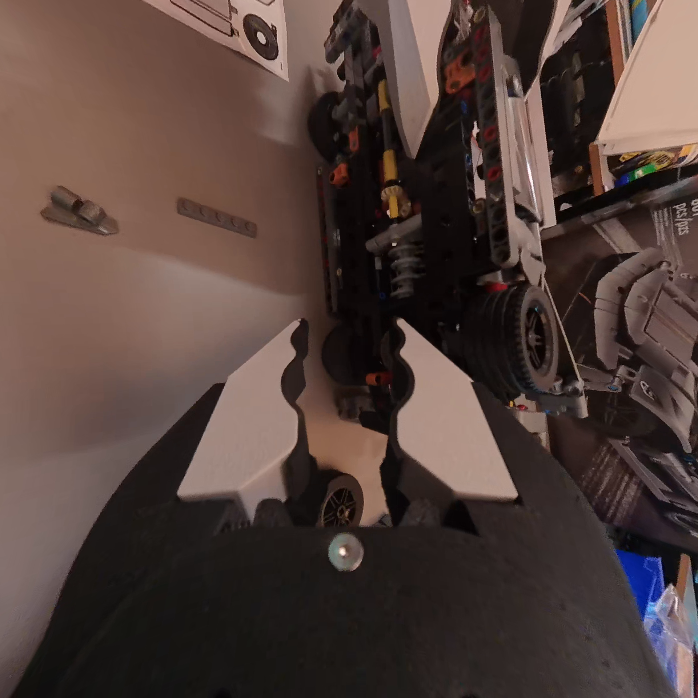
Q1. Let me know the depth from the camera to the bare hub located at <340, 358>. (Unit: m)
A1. 0.190 metres

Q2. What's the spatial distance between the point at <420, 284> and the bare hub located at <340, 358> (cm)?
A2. 7.2 centimetres

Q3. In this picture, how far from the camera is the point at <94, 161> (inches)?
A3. 5.2 inches

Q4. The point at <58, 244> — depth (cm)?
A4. 12.4 centimetres

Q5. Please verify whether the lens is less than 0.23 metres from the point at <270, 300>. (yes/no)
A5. yes

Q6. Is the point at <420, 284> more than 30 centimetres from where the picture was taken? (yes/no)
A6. no

